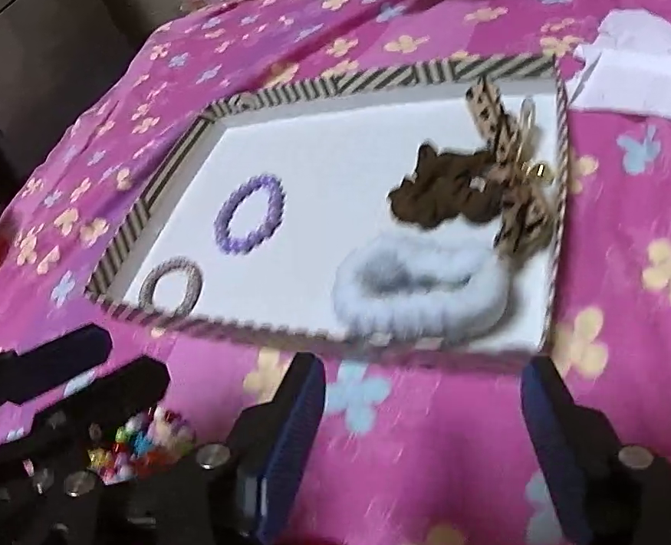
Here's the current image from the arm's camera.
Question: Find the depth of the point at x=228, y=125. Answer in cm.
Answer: roughly 45.9cm

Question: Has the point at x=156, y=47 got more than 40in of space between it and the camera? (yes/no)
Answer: no

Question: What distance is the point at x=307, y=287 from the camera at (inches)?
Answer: roughly 11.5in

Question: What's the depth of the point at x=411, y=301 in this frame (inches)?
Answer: roughly 7.8in

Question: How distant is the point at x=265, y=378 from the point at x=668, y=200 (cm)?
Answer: roughly 25.3cm

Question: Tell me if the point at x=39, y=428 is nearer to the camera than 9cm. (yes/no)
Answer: no

